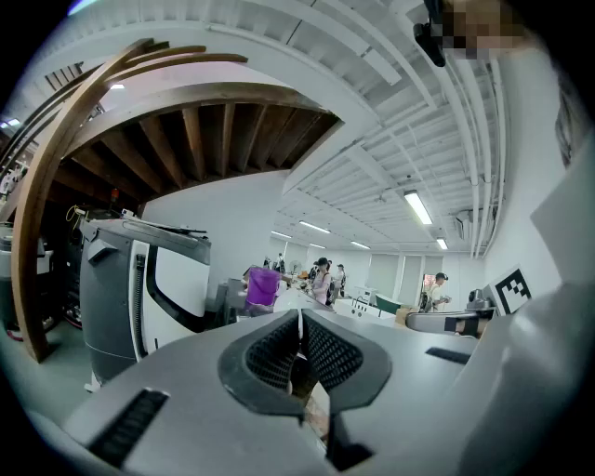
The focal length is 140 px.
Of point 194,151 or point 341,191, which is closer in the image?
point 194,151

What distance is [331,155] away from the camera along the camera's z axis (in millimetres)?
1513

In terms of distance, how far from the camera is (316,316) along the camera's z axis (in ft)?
0.312

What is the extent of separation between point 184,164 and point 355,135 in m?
1.809

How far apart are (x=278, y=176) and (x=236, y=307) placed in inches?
81.28

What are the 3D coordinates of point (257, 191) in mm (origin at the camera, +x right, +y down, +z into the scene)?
(-561, -727, 1972)

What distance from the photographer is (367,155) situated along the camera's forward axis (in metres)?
1.544

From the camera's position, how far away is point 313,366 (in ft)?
0.258

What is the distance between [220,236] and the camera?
1740mm

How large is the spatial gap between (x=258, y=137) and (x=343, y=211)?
278.5cm

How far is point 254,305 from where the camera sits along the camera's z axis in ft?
1.987

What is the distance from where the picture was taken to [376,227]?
3.809m

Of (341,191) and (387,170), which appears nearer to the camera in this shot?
(387,170)

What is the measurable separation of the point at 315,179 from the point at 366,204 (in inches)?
51.39

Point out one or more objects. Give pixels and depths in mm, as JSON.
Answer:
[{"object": "tub", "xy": [262, 287], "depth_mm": 631}]

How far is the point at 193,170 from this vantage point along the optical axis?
1.296 metres

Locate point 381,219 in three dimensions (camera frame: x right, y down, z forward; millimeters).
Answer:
(2219, -550, 3283)

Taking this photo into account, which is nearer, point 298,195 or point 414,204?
point 414,204
